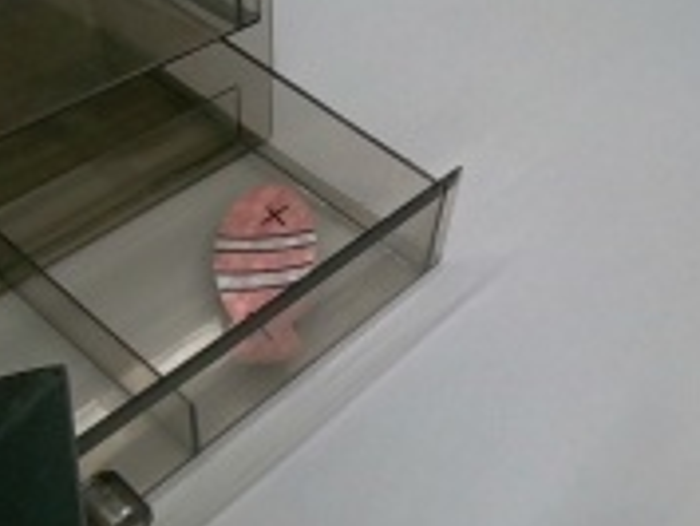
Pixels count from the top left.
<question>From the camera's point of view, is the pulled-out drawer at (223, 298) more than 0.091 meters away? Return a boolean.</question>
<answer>true</answer>
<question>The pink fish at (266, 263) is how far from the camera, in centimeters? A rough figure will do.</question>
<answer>The pink fish at (266, 263) sits 20 centimeters from the camera.</answer>
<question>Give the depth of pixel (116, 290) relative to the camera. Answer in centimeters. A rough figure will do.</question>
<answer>From the lens, pixel (116, 290) is about 20 centimeters away.</answer>
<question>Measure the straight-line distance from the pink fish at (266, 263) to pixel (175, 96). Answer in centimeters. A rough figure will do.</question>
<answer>distance from the pink fish at (266, 263) to pixel (175, 96) is roughly 6 centimeters</answer>
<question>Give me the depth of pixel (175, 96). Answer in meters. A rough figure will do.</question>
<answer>From the viewpoint of this photo, pixel (175, 96) is 0.23 meters away.</answer>
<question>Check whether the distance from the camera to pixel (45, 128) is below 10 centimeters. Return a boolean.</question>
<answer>false</answer>
